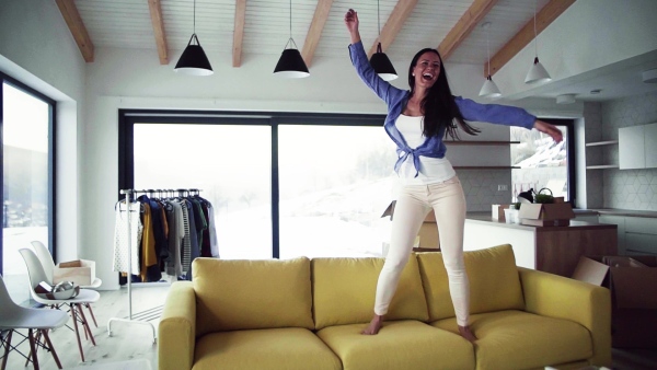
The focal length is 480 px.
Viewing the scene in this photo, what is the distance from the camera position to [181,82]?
5.68 metres

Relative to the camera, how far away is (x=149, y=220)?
389cm

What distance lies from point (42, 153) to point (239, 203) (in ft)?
7.22

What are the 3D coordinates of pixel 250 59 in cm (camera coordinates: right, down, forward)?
(-96, -153, 584)

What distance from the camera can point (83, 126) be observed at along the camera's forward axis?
546 centimetres

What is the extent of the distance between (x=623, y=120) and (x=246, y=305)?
21.0 feet

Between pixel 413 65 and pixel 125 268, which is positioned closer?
pixel 413 65

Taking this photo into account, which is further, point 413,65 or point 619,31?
point 619,31

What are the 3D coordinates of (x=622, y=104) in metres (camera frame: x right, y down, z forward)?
(4.12, -1.13, 6.70)

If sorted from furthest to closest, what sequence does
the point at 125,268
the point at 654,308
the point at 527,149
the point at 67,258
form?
1. the point at 527,149
2. the point at 67,258
3. the point at 125,268
4. the point at 654,308

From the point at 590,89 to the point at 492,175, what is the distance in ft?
5.24

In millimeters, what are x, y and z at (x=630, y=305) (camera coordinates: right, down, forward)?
(1976, 792, 3131)

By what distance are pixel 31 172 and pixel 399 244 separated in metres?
3.88

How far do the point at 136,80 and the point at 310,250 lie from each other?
9.72 feet

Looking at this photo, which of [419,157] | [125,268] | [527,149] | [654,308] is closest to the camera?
[419,157]

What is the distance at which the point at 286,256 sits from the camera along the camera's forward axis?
6164mm

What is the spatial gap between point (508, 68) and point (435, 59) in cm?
445

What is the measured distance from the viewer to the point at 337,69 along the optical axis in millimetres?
6102

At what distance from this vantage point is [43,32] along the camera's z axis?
4.23m

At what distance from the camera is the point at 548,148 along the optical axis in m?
6.97

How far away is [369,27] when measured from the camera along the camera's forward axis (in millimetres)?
5664

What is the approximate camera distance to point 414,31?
5.82 m

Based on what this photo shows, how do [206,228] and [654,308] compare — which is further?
[206,228]
